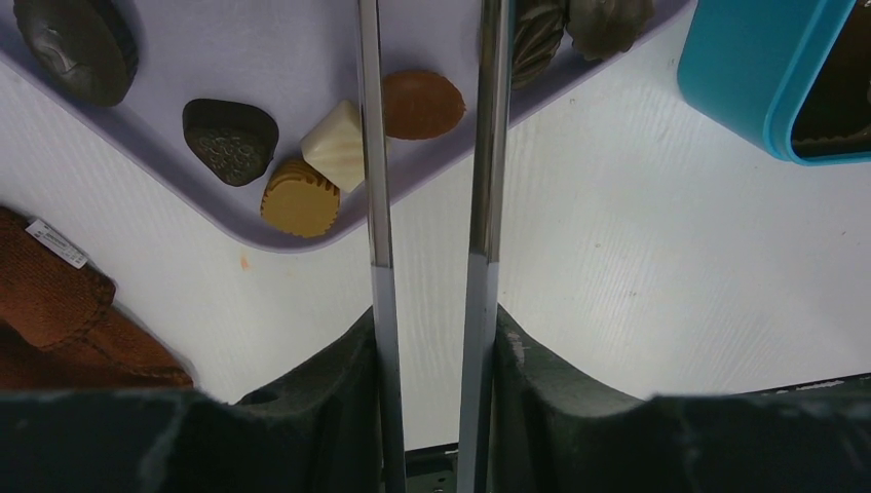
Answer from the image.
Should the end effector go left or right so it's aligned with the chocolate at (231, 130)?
The chocolate at (231, 130)? left.
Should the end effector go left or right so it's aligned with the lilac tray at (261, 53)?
The lilac tray at (261, 53)? left.
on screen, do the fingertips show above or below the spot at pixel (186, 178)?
In the 2D image, the fingertips are below the spot at pixel (186, 178).
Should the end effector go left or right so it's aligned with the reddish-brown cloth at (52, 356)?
The reddish-brown cloth at (52, 356)? left.
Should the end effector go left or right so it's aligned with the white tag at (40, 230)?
The white tag at (40, 230)? left.
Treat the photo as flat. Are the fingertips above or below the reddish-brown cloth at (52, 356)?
The fingertips appear above the reddish-brown cloth at (52, 356) in the photo.
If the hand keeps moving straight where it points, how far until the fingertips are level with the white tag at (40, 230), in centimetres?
4.0 centimetres from the fingertips.
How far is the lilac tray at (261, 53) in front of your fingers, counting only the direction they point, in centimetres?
That'd be 7.1 centimetres.
